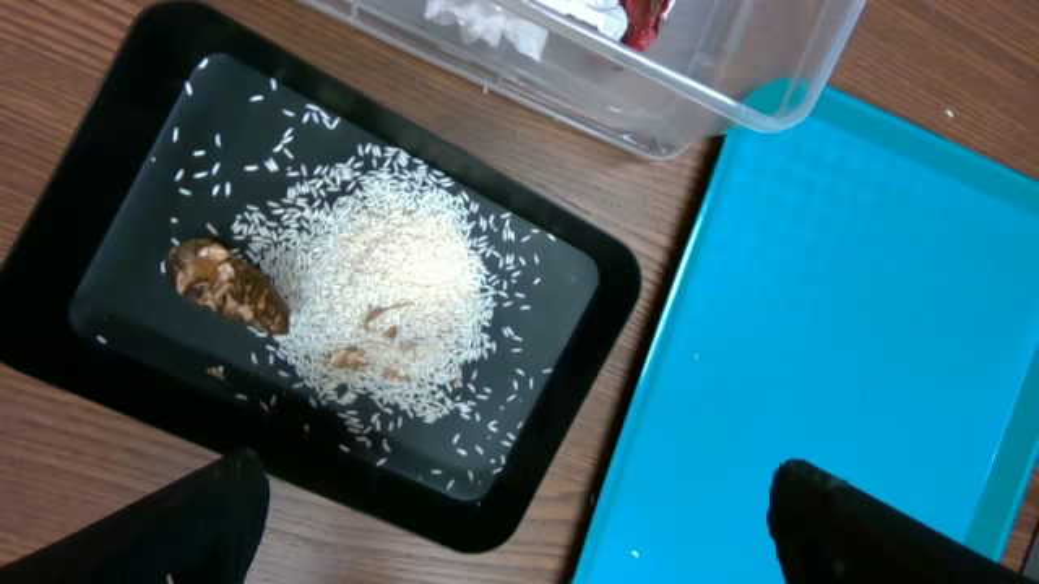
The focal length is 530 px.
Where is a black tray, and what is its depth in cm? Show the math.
Position in the image: (81, 274)
Opposite edges: (62, 161), (563, 431)
Span in the image = √((563 − 62)² + (431 − 161)²) = 569 px
Real span ≈ 27.1 cm
Depth = focal length × real span / span in the image = 530 × 27.1 / 569 = 25.2 cm
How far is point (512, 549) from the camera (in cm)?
32.4
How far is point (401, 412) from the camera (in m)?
0.30
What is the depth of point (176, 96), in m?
0.27
